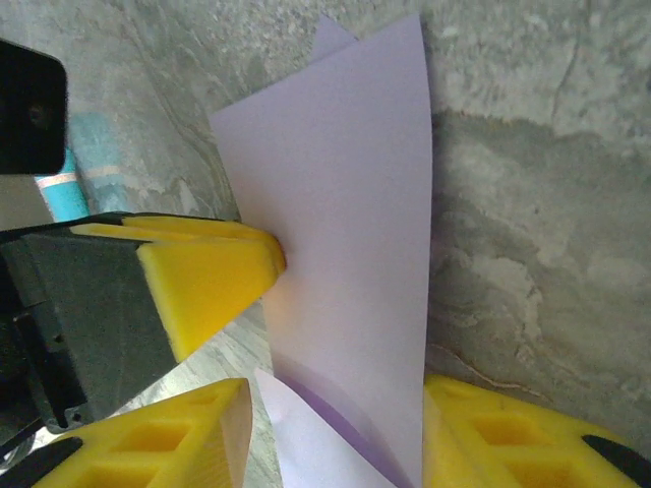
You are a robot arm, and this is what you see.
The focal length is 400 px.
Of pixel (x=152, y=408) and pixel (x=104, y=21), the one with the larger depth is pixel (x=104, y=21).
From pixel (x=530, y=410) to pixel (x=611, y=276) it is 2.8 cm.
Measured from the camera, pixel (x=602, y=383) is 7.0 cm away.
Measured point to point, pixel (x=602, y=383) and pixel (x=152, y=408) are 8.3 cm apart.
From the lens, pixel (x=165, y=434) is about 7.2 cm away.
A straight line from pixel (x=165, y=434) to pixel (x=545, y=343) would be 7.4 cm long.
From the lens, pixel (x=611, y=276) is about 6.4 cm away.
